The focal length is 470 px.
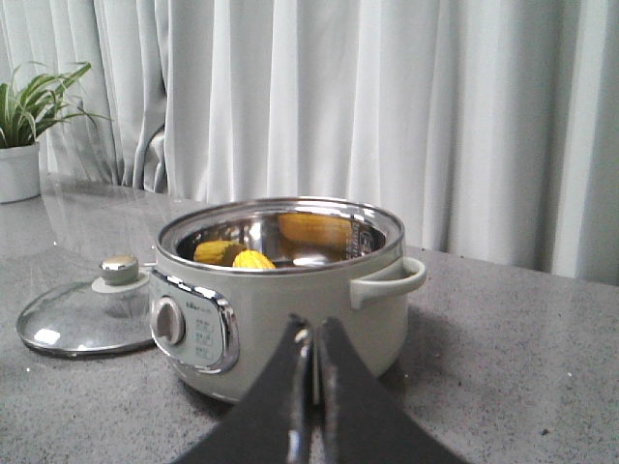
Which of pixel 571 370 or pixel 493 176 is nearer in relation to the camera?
pixel 571 370

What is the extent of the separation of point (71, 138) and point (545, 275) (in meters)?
1.285

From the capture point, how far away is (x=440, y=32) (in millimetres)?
698

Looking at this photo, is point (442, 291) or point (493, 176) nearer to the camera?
point (442, 291)

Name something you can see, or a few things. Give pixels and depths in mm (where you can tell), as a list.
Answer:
- glass lid (78,324)
- potted plant (24,127): 1185 mm
- yellow corn (243,257): 498 mm
- pot (291,309)

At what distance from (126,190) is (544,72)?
0.993m

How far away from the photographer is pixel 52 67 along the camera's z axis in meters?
1.341

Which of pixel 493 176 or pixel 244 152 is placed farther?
pixel 244 152

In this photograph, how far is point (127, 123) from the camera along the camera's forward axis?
121.8 cm

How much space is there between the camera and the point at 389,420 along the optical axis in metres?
0.070

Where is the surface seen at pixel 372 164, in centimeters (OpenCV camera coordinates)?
(10.0, -9.6, 79.6)

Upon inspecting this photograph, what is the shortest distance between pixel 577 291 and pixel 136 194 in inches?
38.62

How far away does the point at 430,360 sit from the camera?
0.478 metres

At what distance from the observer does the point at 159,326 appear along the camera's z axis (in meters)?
0.390

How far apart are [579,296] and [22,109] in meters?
1.243

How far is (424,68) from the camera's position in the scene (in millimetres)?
715

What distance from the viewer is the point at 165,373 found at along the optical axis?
1.500 feet

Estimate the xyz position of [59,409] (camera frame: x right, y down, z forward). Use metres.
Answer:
(-0.217, 0.160, 0.409)
